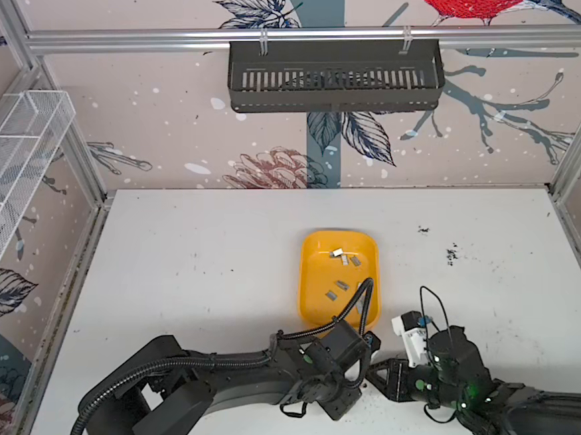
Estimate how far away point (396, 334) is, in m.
0.83
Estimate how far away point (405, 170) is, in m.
1.23
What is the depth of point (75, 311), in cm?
102.5
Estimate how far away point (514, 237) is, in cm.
113.8
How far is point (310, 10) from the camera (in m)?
0.94
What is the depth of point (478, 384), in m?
0.70
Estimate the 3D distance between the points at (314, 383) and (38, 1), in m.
0.86
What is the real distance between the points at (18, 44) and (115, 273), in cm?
49.9
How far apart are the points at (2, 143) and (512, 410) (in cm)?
91.5
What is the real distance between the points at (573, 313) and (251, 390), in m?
0.76
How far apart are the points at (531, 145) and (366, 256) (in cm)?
50.3
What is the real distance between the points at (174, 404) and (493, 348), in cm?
70.5
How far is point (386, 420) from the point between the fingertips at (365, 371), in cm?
9.4
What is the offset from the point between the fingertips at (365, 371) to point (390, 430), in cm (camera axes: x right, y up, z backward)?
4.4, -10.2, 1.0
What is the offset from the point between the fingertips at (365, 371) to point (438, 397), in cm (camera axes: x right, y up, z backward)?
9.7, -0.4, 12.5
